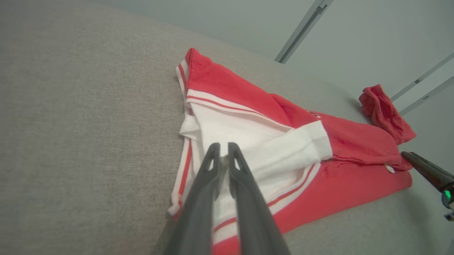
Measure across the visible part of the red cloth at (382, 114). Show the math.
Physical size ≈ 14.7 cm
Opposite edges: (364, 89), (403, 142)
Size in pixels = √((403 − 364)² + (142 − 89)²) = 66 px
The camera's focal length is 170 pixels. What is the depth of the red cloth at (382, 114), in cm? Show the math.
Distance = focal length × physical size / size in pixels = 170 × 14.7 / 66 = 37.9 cm
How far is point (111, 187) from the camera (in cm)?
11.1
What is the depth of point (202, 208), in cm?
6.4
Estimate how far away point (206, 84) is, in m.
0.173
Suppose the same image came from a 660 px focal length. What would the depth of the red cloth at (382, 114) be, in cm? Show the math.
Distance = focal length × physical size / size in pixels = 660 × 14.7 / 66 = 147.0 cm
